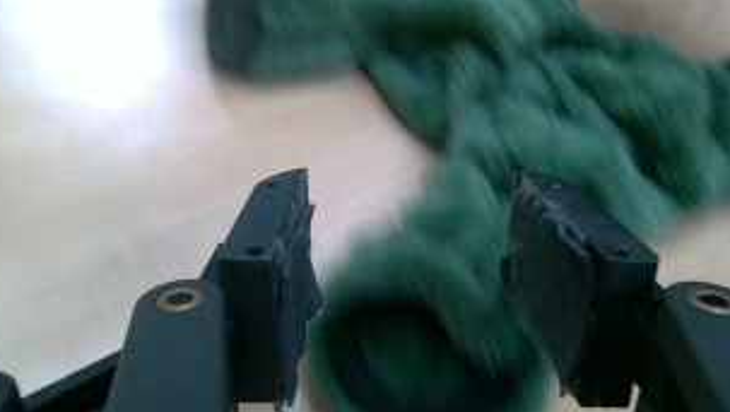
Determine whether pixel [193, 268] or pixel [601, 345] is closer to the camera.
Answer: I'd say pixel [601, 345].
Determine whether pixel [42, 302] or pixel [475, 13] is closer to the camera.
Answer: I'd say pixel [42, 302].
Determine whether pixel [304, 261] or pixel [193, 266] is closer to the camera.
Answer: I'd say pixel [304, 261].
